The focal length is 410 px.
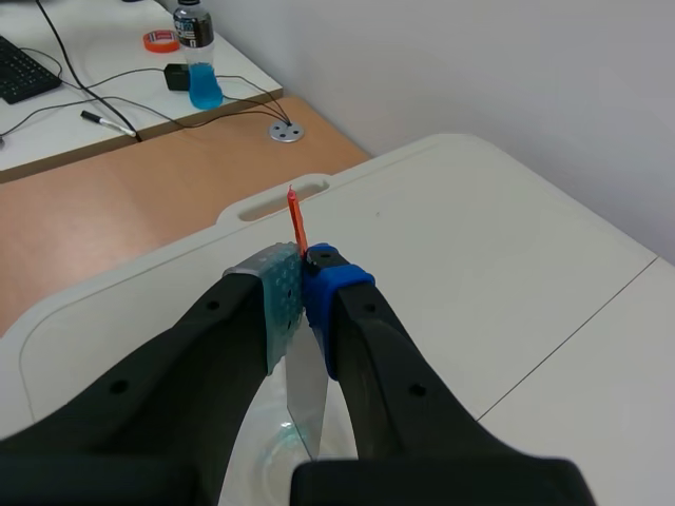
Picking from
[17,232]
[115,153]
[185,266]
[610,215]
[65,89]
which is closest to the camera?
[185,266]

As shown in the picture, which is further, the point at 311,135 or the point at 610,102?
the point at 311,135

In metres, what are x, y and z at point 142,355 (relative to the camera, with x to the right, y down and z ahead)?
(-0.035, 0.018, 0.072)

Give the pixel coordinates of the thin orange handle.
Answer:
(296, 221)

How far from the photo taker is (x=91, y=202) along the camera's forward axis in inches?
27.33

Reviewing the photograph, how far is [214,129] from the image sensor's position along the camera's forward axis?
2.811 feet

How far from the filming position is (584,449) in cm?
29.0

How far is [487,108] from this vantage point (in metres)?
0.57

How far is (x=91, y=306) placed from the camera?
327 mm

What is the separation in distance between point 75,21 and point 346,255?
3.837ft

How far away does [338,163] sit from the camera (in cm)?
81.5

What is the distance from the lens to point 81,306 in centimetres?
32.6

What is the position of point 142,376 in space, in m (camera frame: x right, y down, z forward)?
(-0.033, 0.020, 0.066)

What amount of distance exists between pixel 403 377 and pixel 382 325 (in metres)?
0.02

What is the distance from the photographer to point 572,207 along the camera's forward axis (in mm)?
454

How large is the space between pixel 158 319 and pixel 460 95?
0.51 m

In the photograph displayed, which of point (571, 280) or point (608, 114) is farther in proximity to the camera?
point (608, 114)

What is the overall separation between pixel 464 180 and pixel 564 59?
7.16 inches
